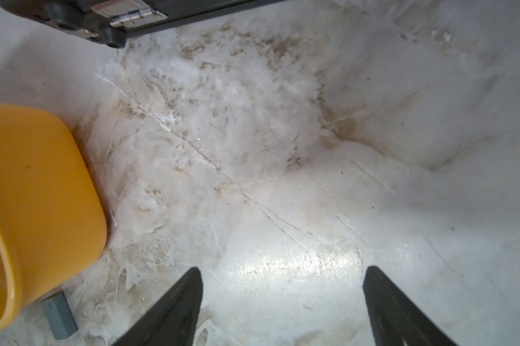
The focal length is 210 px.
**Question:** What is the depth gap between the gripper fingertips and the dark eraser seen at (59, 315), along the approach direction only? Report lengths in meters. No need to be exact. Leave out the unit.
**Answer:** 0.07

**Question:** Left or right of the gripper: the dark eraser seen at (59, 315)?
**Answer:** left

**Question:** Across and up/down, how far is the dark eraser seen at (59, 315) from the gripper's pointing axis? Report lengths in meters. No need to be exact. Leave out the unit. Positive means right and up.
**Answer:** [-0.25, -0.15]

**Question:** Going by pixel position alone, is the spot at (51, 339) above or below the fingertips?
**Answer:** below

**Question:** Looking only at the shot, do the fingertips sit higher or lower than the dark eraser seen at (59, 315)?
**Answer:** higher

